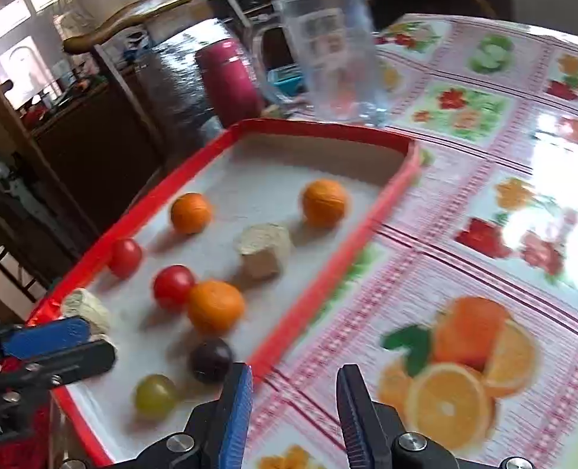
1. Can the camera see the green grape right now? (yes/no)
yes
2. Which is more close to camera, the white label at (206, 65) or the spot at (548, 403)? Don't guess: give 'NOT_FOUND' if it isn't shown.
NOT_FOUND
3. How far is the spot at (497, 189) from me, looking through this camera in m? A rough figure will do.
0.24 m
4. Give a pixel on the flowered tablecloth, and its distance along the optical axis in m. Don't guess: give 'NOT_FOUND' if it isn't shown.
(546, 347), 0.15 m
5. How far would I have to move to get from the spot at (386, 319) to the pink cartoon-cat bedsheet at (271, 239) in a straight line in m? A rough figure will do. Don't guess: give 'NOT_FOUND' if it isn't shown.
NOT_FOUND
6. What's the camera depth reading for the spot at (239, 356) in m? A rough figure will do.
0.20 m
